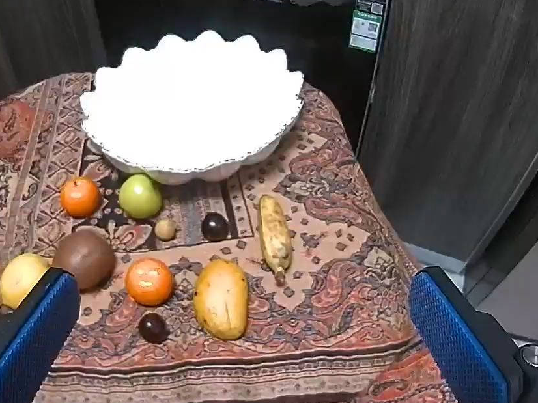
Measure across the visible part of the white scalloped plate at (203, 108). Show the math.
Actual size ≈ 27.5 cm
Edges: (83, 116), (301, 99)
Size in the image = √((301 - 83)² + (116 - 99)²) = 219 px
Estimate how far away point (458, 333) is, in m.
0.079
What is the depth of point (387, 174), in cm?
75.1
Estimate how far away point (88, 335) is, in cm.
33.3
